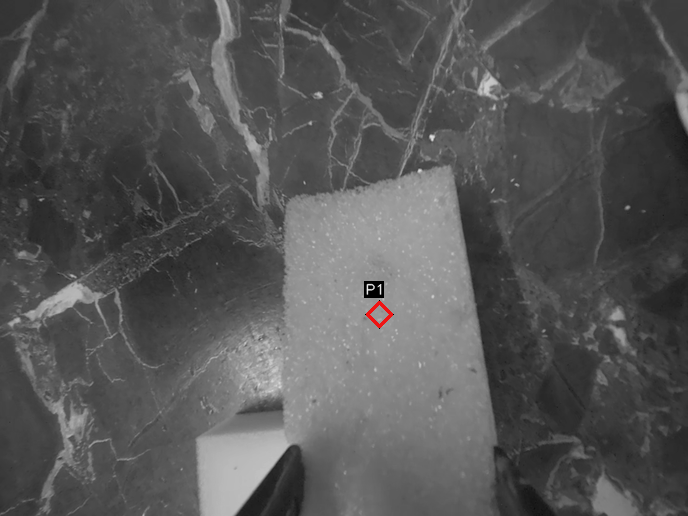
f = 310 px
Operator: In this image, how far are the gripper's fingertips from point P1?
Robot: around 1.6 in
